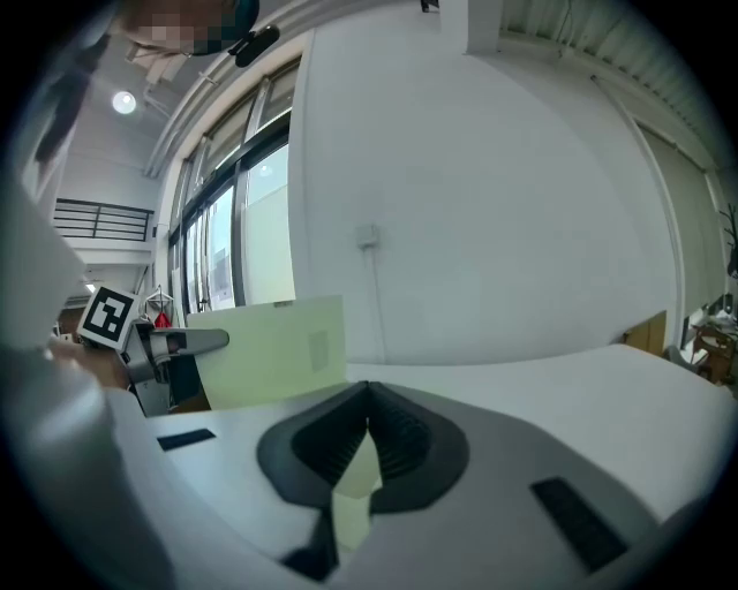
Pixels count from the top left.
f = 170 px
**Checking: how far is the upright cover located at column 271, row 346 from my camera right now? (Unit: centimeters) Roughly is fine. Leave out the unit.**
27

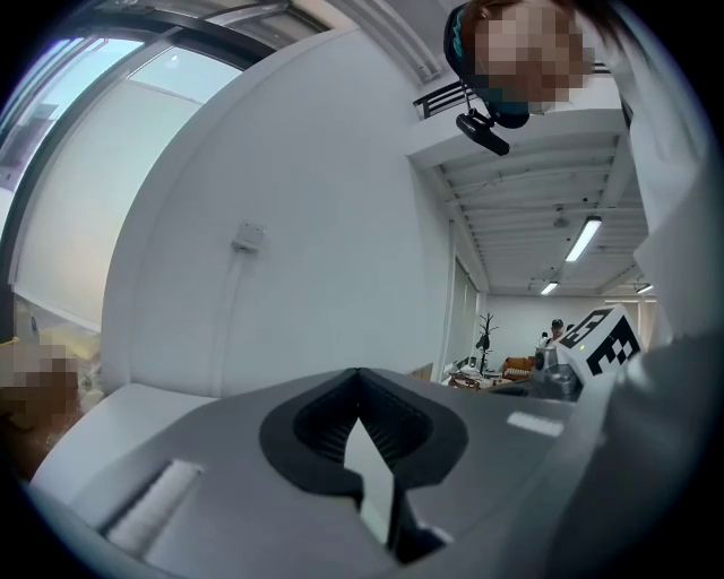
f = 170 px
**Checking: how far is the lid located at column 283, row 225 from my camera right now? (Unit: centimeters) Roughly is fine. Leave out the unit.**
56

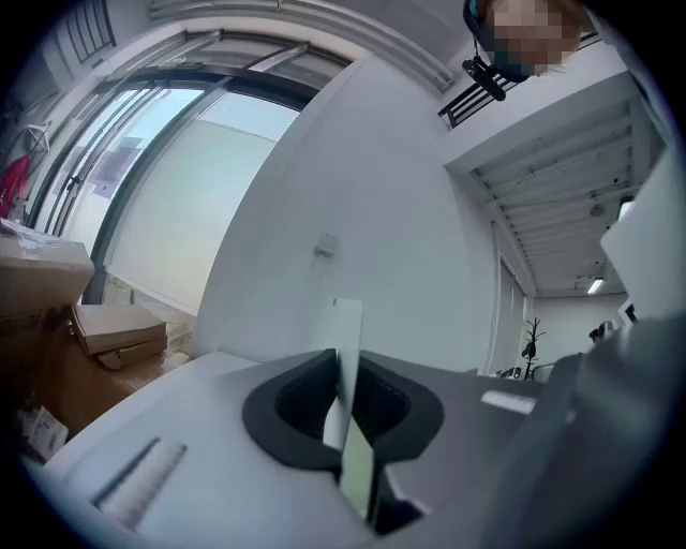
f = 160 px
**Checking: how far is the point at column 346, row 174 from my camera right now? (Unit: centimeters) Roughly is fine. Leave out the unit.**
75

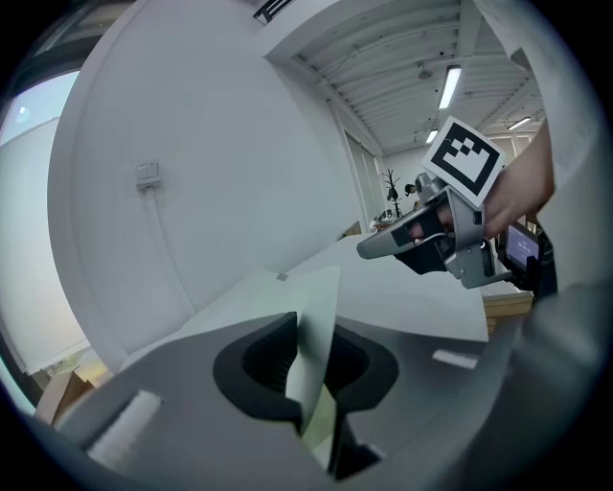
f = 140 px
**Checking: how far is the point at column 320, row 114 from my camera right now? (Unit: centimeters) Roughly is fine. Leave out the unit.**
129

